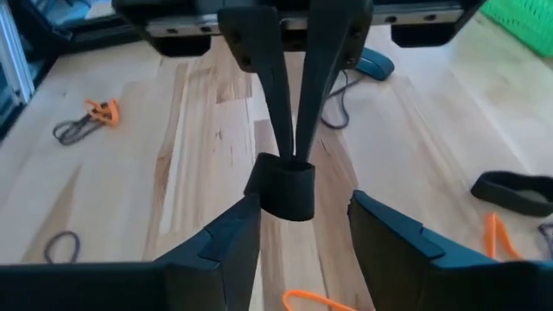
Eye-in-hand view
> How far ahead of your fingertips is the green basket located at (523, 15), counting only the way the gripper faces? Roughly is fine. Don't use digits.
Two hundred forty millimetres
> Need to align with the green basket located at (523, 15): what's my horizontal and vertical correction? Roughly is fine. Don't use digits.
Right two hundred forty-nine millimetres; up ninety-one millimetres
